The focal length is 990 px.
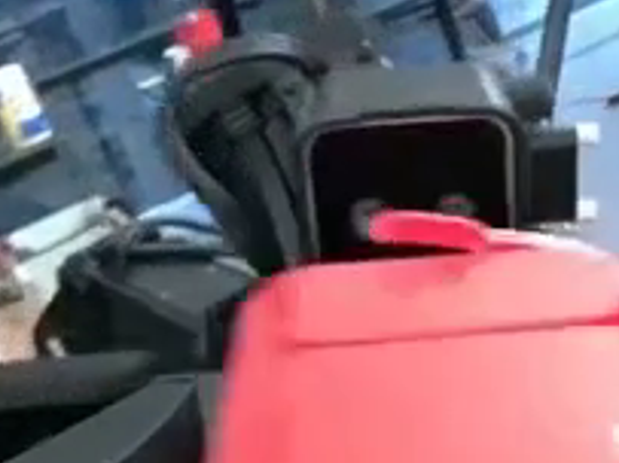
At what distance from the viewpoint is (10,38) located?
185.63 inches

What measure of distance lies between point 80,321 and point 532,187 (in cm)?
33.2

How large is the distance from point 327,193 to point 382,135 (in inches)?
0.70

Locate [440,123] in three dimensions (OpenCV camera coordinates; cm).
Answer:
(2.7, -2.2, 20.2)

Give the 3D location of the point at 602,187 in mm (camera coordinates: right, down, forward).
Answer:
(1180, -179, 3878)

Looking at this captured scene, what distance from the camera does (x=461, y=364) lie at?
9.0 cm

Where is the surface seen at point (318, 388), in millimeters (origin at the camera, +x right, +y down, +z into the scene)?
(1, 14, 89)

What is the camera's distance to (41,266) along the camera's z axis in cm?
224.4

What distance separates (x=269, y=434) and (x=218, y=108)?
7.34 inches

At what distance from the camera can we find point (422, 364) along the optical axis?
0.298 ft

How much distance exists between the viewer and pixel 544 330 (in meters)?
0.094

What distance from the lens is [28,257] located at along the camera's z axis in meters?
2.319

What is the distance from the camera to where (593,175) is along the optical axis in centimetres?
403.9

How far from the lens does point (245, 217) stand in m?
0.265

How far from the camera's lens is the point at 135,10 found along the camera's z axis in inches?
190.88
